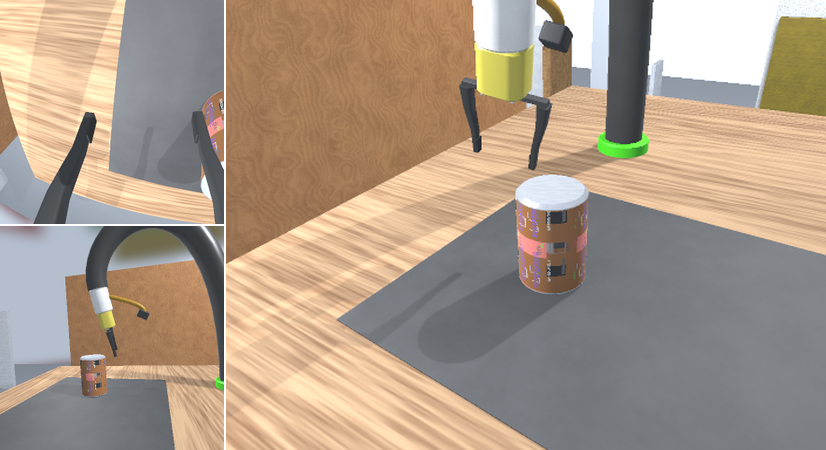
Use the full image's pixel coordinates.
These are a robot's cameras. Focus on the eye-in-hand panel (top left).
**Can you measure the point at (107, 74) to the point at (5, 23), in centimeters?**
I get 17.5 centimeters.

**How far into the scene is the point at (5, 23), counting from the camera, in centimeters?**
It's about 26.7 centimeters away.

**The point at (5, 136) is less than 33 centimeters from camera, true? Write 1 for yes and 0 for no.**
0

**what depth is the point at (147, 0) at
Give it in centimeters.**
Approximately 18.7 centimeters.

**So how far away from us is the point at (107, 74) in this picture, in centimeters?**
About 25.6 centimeters.

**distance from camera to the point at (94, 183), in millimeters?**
418 millimeters.

